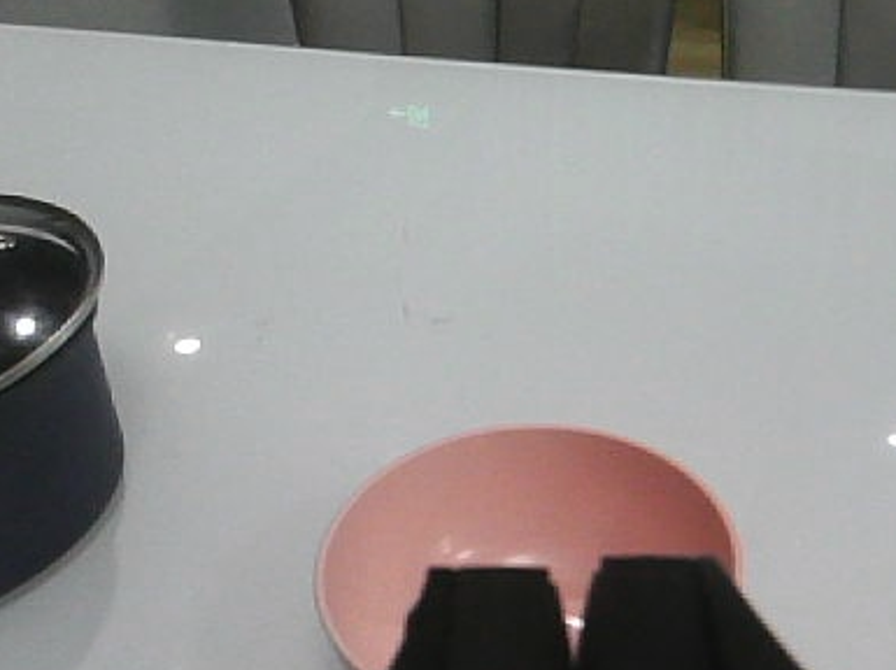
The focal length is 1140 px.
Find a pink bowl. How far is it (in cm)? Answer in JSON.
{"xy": [520, 496], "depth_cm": 42.2}
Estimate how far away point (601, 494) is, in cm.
41.8
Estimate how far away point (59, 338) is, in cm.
41.0
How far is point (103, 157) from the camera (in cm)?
79.8
